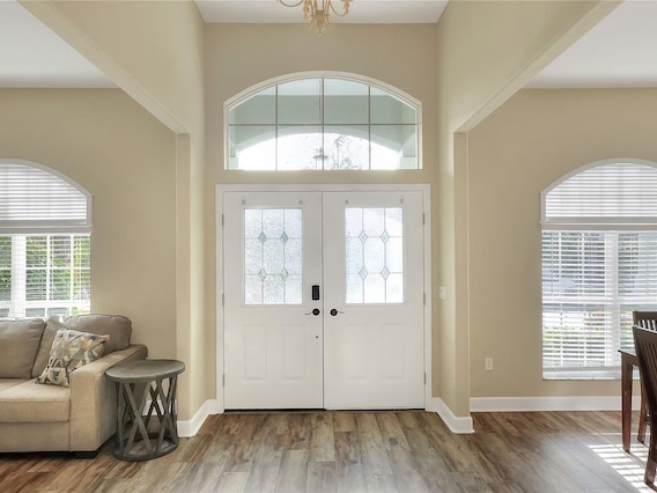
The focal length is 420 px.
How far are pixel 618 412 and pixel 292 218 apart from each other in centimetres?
365

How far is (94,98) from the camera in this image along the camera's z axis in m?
4.12

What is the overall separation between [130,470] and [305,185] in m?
2.72

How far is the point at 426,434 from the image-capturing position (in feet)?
11.6

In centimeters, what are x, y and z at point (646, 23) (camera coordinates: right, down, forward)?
(239, -168, 323)

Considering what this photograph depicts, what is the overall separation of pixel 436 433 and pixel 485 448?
1.34 feet

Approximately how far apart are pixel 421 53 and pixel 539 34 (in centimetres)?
206

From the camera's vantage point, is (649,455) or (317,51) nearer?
(649,455)

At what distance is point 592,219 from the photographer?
4252 mm

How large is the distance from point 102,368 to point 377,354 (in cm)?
239

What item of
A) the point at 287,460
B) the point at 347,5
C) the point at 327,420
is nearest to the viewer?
the point at 347,5

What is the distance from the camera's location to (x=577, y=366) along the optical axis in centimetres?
426

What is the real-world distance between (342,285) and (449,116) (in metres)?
1.83

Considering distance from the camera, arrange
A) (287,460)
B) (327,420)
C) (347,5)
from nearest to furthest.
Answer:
(347,5), (287,460), (327,420)

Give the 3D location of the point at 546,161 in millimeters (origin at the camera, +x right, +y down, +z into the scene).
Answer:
(2159, -843, 4227)

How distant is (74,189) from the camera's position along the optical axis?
162 inches

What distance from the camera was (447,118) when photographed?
386cm

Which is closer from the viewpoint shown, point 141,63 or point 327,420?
point 141,63

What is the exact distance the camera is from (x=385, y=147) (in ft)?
13.8

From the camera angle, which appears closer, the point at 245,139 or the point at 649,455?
the point at 649,455

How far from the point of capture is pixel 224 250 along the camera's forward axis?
4075mm

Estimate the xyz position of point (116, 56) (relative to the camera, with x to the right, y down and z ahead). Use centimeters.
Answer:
(-119, -107, 234)

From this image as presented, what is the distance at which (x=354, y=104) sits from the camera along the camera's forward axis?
166 inches
